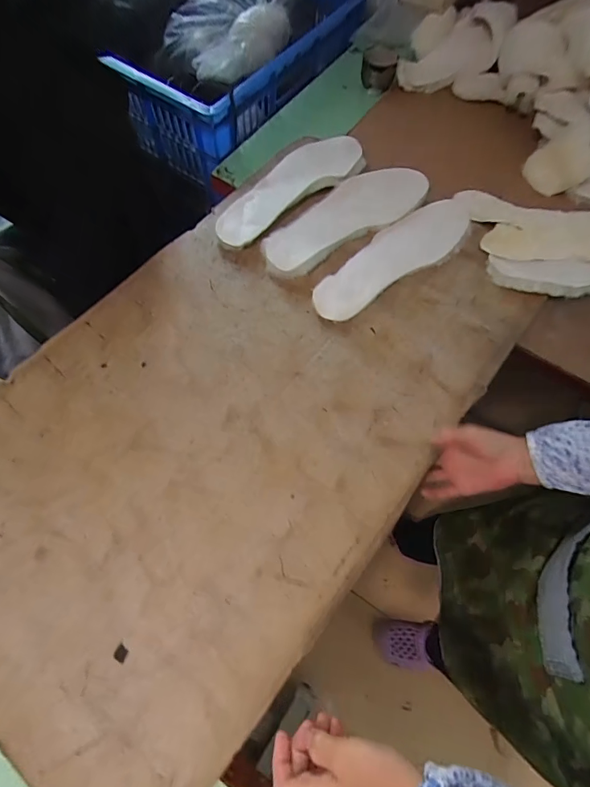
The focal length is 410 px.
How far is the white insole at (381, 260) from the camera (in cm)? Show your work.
Endpoints: (313, 307), (467, 212)
Real span ~ 26.4 cm
Span in the image = sqrt((467 - 313)**2 + (307 - 212)**2) = 181 px
Distance = focal length * real span / span in the image = 410 * 26.4 / 181 = 59.8 cm
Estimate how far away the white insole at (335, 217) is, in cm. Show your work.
Endpoints: (266, 264), (423, 174)
Real span ~ 27.2 cm
Span in the image = sqrt((423 - 266)**2 + (264 - 174)**2) = 181 px
Distance = focal length * real span / span in the image = 410 * 27.2 / 181 = 61.6 cm
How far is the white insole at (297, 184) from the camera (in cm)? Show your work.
Endpoints: (216, 234), (358, 141)
Real span ~ 26.4 cm
Span in the image = sqrt((358 - 216)**2 + (234 - 141)**2) = 170 px
Distance = focal length * real span / span in the image = 410 * 26.4 / 170 = 63.7 cm
